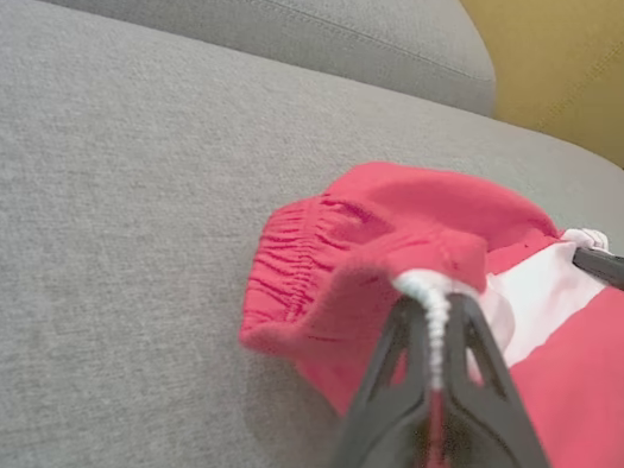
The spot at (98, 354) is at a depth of 0.181 m.
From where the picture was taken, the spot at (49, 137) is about 0.231 m away.
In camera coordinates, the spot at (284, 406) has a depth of 0.196 m.
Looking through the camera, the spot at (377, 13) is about 0.595 m away.
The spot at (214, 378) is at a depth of 0.191 m.
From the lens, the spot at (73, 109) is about 0.248 m away.
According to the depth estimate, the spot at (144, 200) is 0.230 m from the camera.
